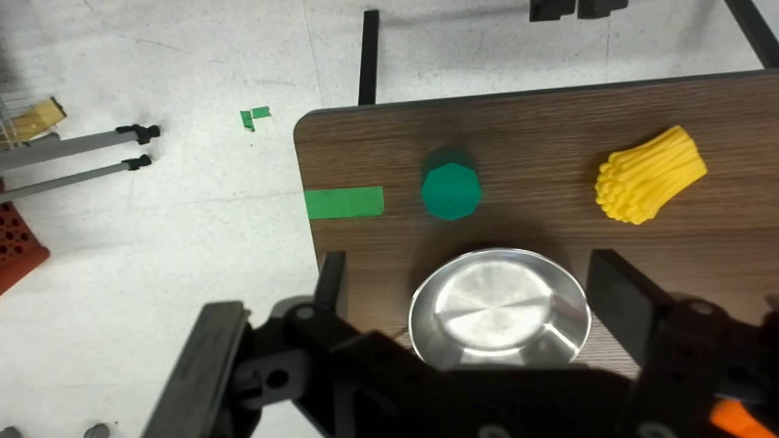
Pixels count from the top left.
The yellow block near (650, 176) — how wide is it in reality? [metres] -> 0.043 m.
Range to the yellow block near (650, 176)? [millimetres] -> 282 mm.
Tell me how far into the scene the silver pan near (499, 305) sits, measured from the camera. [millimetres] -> 358 mm.
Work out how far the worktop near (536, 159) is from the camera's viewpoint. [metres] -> 0.315 m.
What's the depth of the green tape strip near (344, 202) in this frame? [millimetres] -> 344 mm.
